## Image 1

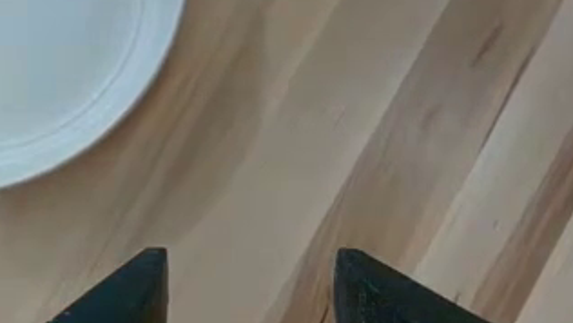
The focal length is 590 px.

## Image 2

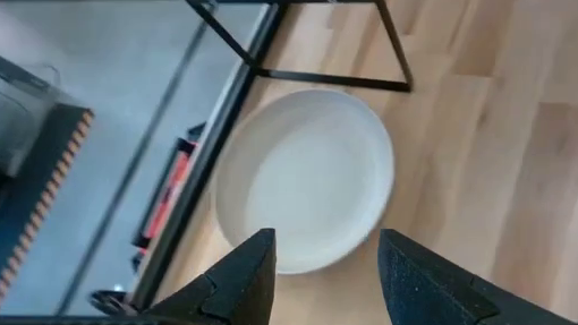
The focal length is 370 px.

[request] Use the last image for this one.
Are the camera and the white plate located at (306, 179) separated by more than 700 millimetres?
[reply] nope
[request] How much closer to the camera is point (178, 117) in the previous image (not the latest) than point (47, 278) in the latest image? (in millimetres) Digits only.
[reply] 1634
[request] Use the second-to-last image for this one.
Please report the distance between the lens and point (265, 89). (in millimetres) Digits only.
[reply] 275
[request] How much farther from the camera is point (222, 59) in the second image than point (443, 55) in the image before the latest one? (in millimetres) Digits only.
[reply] 1671
